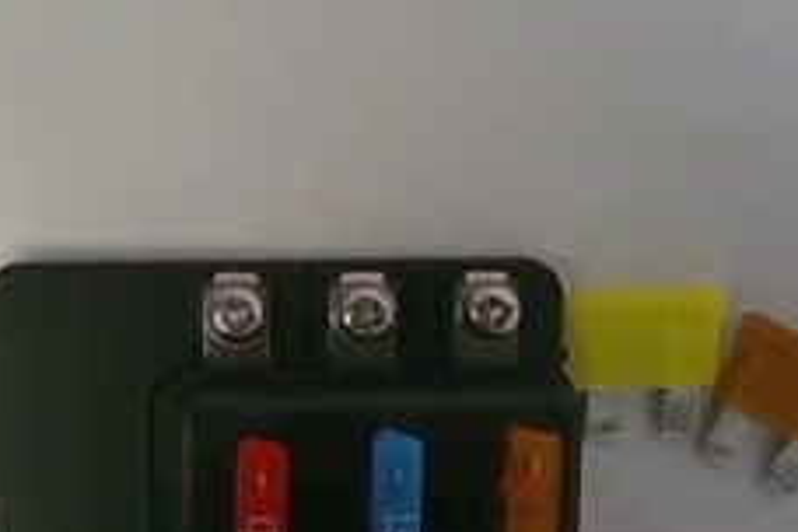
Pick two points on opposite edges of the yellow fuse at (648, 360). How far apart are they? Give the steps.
True span ≈ 1.9 cm
Opposite edges: (572, 360), (719, 360)
Span in the image = 719 - 572 = 147 px
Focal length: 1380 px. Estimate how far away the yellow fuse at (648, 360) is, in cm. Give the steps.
Depth = focal length · true span / span in the image = 1380 · 1.9 / 147 = 17.8 cm
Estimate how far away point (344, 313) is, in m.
0.16
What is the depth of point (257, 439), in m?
0.15
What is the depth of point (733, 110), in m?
0.17
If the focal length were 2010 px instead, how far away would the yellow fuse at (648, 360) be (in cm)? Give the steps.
Depth = focal length · true span / span in the image = 2010 · 1.9 / 147 = 26.0 cm
